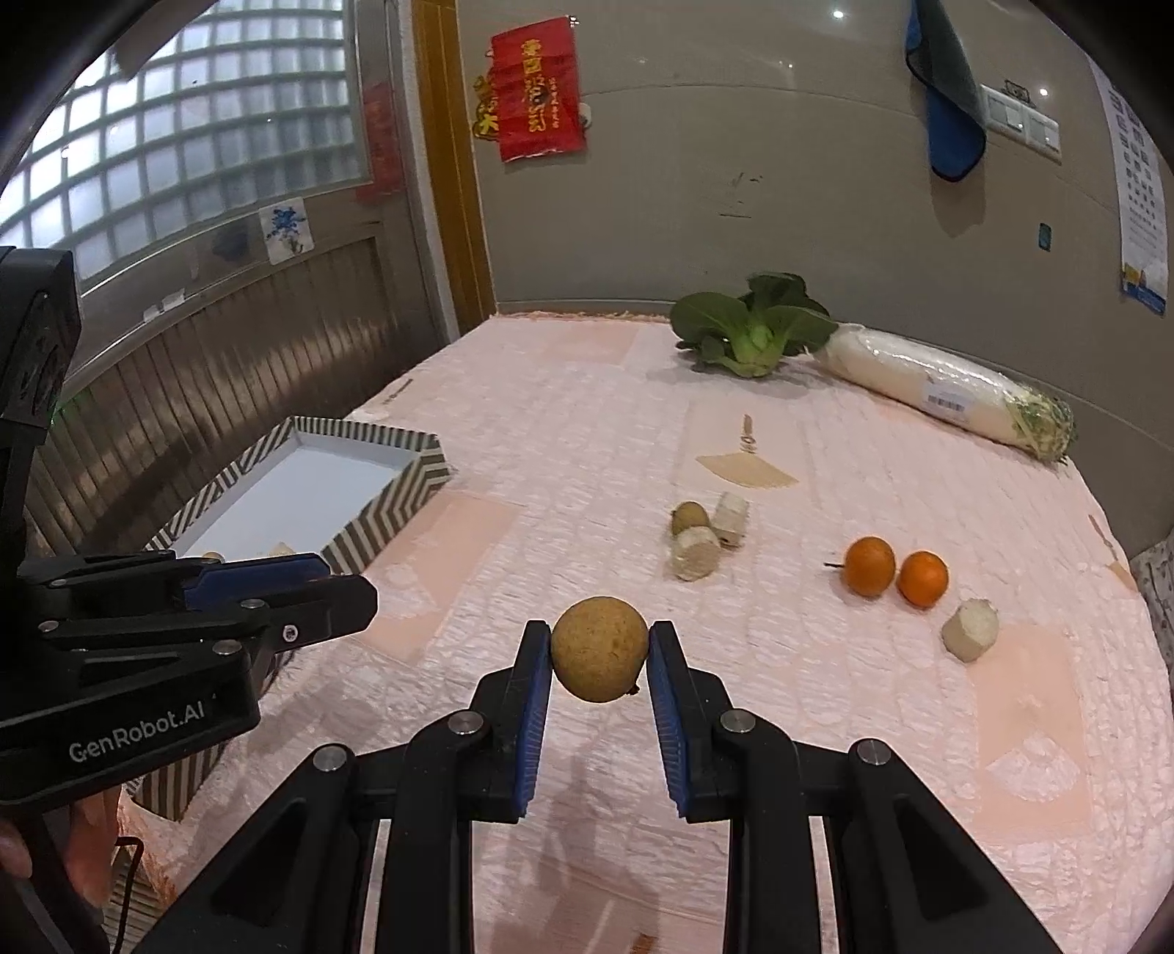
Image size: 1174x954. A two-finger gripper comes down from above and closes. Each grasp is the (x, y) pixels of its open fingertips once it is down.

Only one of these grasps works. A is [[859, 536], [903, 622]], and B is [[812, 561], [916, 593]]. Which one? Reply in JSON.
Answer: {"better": "A", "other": "blocked"}

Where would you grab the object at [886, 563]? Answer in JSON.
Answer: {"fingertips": [[846, 543], [885, 616]]}

